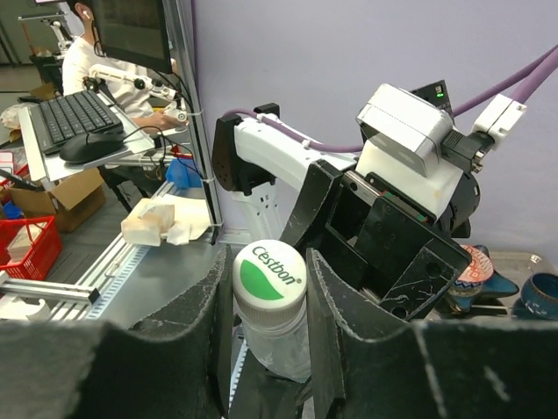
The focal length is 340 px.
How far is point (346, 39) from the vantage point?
25.41 inches

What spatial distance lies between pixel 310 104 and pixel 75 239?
2142 mm

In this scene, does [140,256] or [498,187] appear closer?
[498,187]

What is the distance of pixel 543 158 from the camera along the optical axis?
700 millimetres

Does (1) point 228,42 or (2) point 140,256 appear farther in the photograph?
(2) point 140,256

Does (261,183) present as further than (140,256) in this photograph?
No

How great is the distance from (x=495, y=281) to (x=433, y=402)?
831 millimetres

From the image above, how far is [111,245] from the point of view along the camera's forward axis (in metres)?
0.951

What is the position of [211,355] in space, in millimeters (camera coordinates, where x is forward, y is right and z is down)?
(67, -13, 29)

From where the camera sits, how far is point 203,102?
2.547 ft

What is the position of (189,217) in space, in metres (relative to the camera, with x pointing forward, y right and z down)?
(0.996, -0.261, 0.023)

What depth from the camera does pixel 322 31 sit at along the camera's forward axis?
2.119 feet

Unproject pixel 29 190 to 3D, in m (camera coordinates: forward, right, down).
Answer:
(2.135, -1.577, -0.122)

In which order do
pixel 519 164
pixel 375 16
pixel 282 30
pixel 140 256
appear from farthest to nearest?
pixel 140 256
pixel 519 164
pixel 282 30
pixel 375 16

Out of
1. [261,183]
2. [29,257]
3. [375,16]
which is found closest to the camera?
[261,183]

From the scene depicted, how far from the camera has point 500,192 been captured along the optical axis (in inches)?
29.97

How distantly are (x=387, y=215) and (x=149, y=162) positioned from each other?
131.7 cm

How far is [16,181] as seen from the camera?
2110mm

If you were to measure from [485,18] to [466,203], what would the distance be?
0.499m

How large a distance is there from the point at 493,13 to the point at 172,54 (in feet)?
1.948

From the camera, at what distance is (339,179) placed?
0.222 metres

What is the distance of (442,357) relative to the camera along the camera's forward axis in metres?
0.032

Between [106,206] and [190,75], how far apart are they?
7.169 feet
